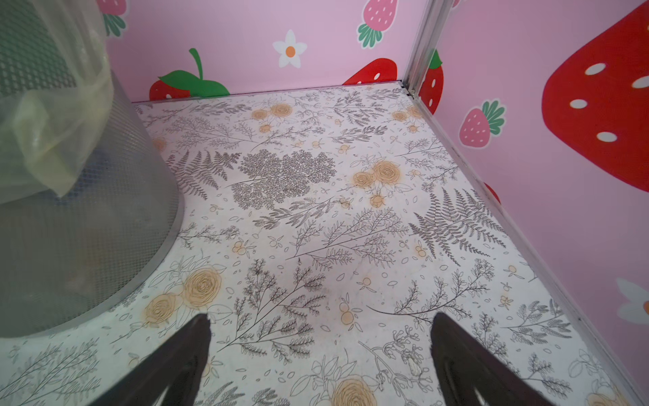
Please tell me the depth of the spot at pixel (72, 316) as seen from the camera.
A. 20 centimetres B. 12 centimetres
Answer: A
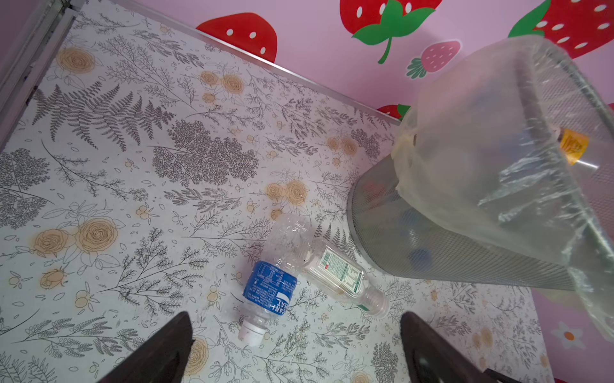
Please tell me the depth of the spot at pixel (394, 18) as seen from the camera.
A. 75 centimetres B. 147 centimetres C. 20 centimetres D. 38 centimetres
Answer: D
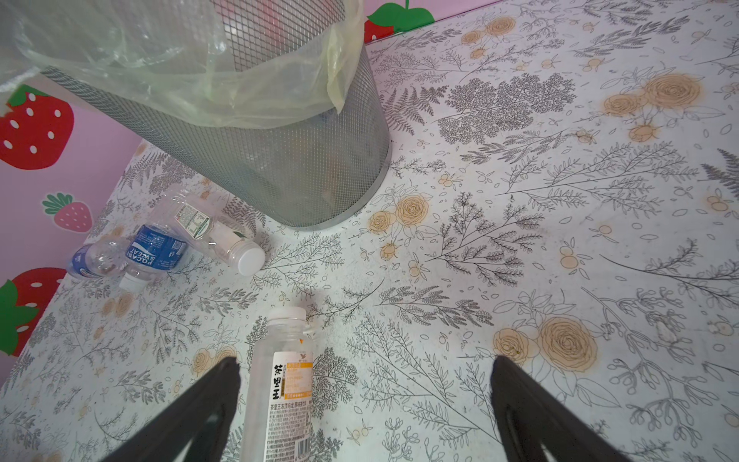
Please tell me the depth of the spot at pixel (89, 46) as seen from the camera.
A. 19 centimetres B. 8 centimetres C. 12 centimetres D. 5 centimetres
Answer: C
